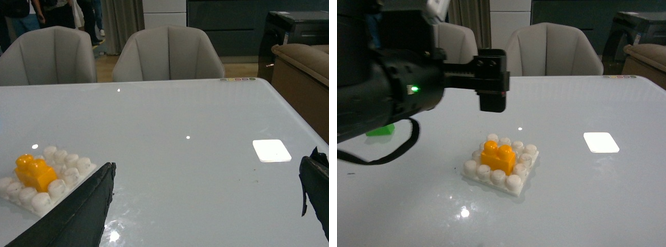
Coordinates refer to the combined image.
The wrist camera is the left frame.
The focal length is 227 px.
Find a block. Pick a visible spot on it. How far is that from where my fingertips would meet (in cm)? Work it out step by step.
Where the fingertips would meet: at (196, 164), depth ≈ 10.0 cm
Block: at (35, 172), depth ≈ 38.1 cm
Forward = object depth − fingertip depth = 38.1 − 10.0 = 28.1 cm
Right of the fingertips ≈ -25.2 cm
Down from the fingertips ≈ 7.8 cm
Straight-line distance = √(forward² + right² + down²) = √(28.1² + (-25.2)² + 7.8²) = 38.5 cm
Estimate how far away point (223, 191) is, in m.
0.414
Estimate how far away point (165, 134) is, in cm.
57.1
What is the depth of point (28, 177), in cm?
38.6
